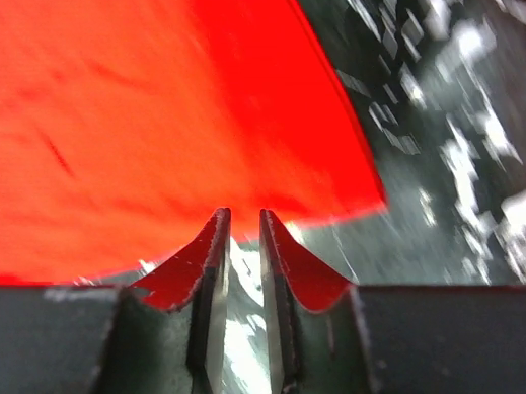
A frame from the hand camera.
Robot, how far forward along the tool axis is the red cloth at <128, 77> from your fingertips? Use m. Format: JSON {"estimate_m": 0.087}
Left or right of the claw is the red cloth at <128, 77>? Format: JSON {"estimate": "left"}
